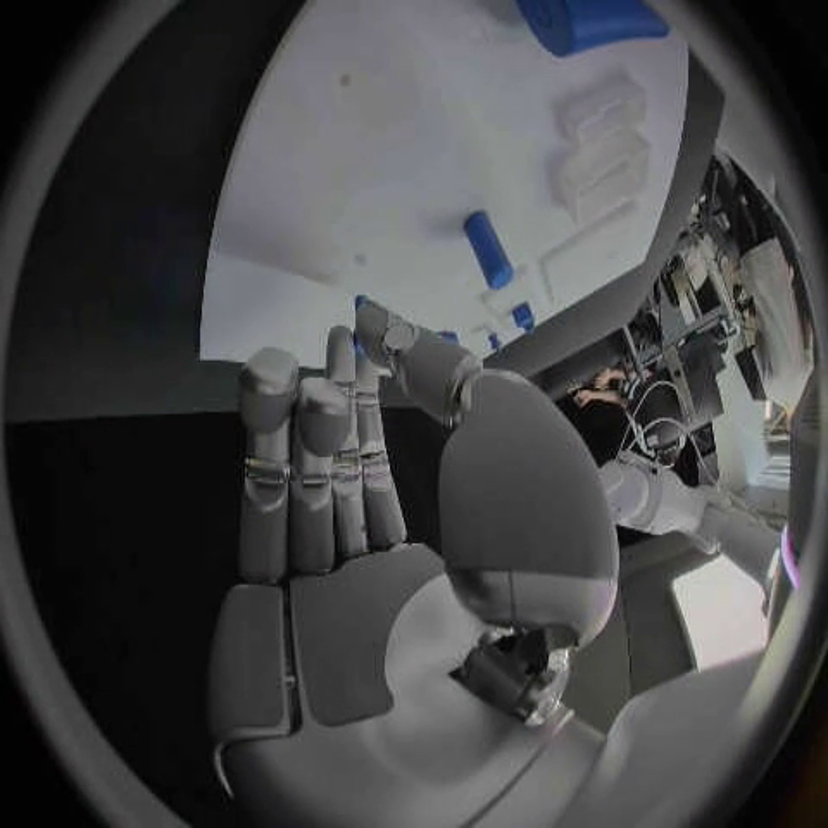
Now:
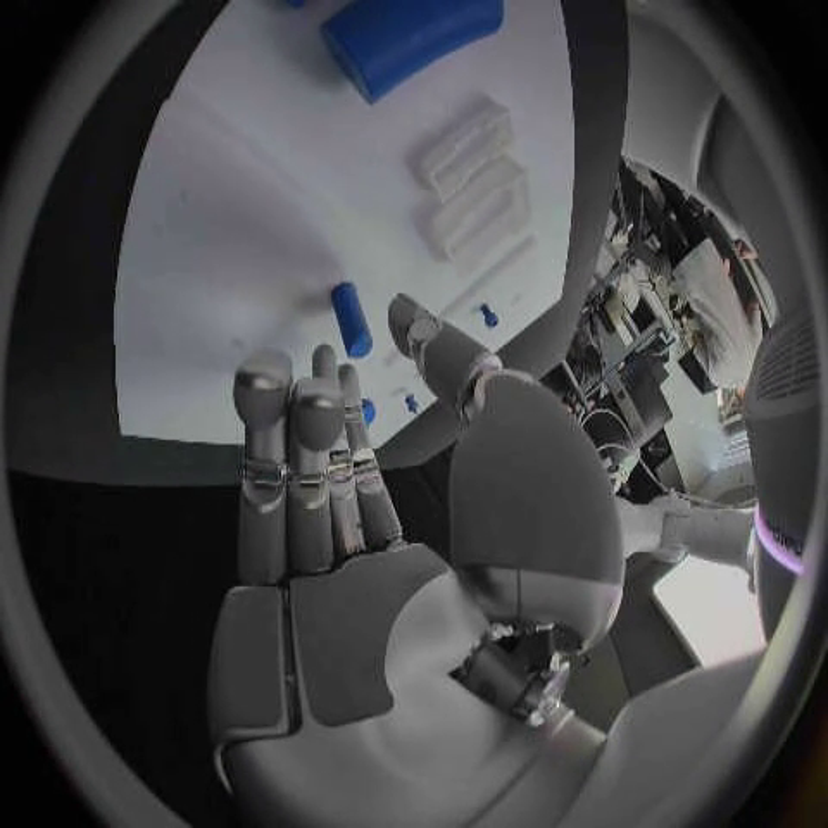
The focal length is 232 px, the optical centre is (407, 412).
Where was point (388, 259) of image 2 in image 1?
[518, 196]
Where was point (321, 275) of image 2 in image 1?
[461, 200]
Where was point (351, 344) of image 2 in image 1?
[492, 274]
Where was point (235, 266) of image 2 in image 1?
[376, 173]
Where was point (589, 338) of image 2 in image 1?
[651, 306]
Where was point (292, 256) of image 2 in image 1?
[436, 174]
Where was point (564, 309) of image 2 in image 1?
[644, 275]
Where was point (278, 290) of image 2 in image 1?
[412, 207]
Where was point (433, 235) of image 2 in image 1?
[559, 182]
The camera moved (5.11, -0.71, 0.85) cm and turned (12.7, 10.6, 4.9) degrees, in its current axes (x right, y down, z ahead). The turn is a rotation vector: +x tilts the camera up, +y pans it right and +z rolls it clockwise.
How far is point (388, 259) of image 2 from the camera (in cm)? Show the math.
Same point in image 1: (518, 196)
Lens distortion: too large to triangulate
Estimated depth ≈ 14.1 cm
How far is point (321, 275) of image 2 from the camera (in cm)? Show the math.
Same point in image 1: (461, 200)
Lens distortion: too large to triangulate
Estimated depth ≈ 12.7 cm
